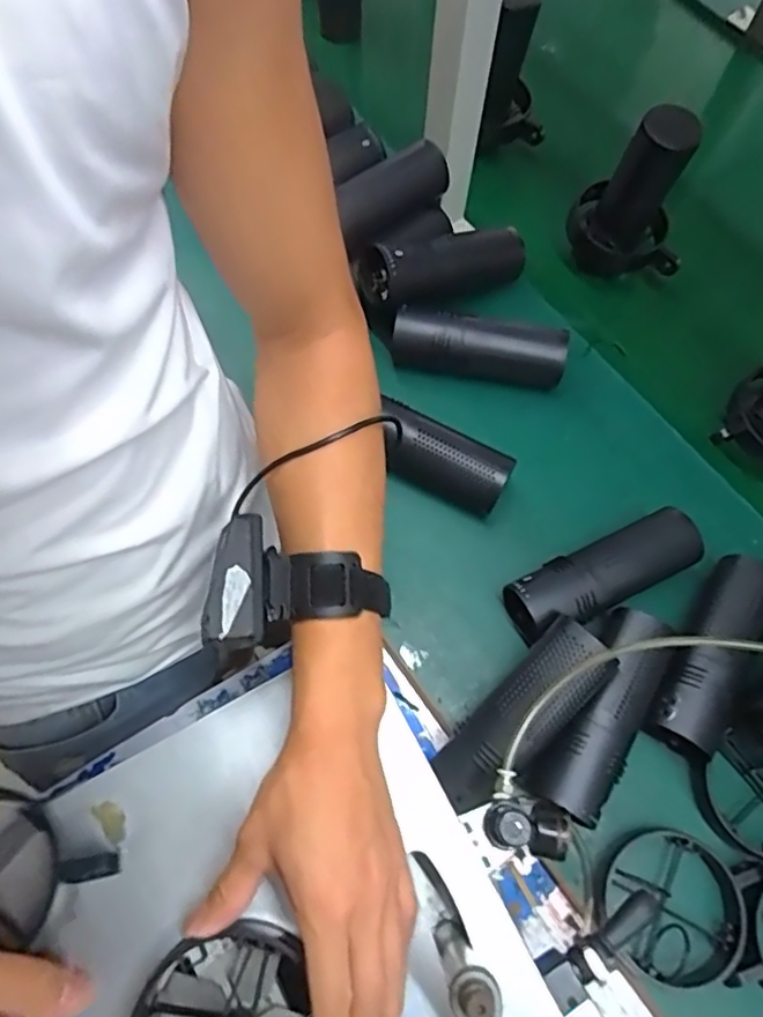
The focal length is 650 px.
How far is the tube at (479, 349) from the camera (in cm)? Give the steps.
Edge pixels: (391, 335), (566, 362)
True size ≈ 17.0 cm
Size in the image = sqrt((566 - 391)^2 + (362 - 335)^2) = 177 px
Distance from the camera = focal length * true size / size in the image = 650 * 17.0 / 177 = 62.4 cm
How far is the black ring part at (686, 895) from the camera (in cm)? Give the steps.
Edge pixels: (673, 829), (673, 988)
True size ≈ 11.5 cm
Size in the image = 988 - 829 = 159 px
Distance from the camera = focal length * true size / size in the image = 650 * 11.5 / 159 = 47.0 cm
